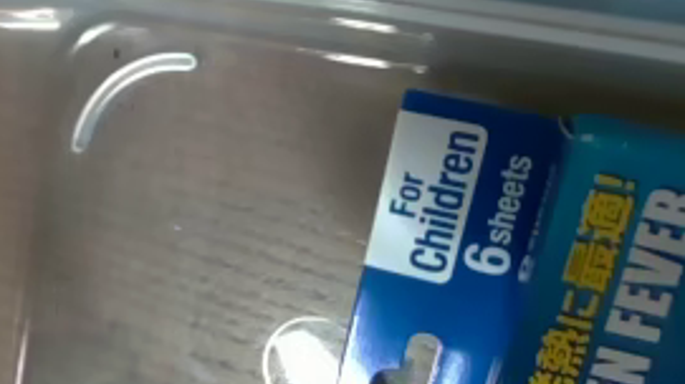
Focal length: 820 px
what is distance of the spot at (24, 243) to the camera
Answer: approx. 16.2cm
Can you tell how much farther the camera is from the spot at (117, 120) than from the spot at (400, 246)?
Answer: approx. 3.6cm
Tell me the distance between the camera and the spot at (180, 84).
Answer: approx. 15.0cm
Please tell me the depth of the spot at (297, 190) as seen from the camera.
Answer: approx. 14.8cm
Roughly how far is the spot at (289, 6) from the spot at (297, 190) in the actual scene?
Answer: approx. 3.2cm
